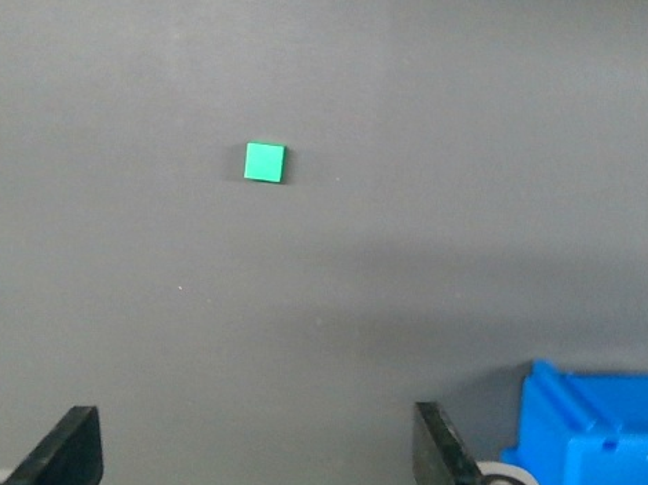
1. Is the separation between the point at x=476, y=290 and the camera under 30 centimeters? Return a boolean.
False
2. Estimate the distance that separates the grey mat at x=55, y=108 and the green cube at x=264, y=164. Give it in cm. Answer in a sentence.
The distance is about 22.9 centimeters.
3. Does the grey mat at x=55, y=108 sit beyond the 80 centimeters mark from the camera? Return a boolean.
False
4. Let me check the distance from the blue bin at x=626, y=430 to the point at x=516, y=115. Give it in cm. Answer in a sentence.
My estimate is 31.2 centimeters.
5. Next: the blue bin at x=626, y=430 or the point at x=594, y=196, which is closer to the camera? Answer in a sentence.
The blue bin at x=626, y=430 sits closer.
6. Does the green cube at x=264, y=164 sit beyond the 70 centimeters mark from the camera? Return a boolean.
False
